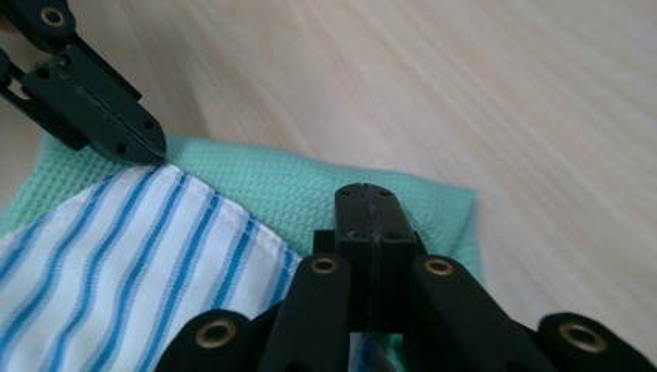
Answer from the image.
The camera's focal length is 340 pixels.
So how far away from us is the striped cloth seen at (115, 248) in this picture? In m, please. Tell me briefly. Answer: In camera coordinates, the striped cloth seen at (115, 248) has a depth of 0.097 m.
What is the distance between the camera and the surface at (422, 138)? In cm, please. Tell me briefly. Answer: The z-distance from the camera to the surface at (422, 138) is 13.7 cm.
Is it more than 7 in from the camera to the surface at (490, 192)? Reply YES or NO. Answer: NO.
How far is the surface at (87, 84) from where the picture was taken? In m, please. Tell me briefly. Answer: In camera coordinates, the surface at (87, 84) has a depth of 0.110 m.
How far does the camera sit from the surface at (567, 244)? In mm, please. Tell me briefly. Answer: In this image, the depth of the surface at (567, 244) is roughly 117 mm.
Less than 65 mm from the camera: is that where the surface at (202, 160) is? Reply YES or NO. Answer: NO.
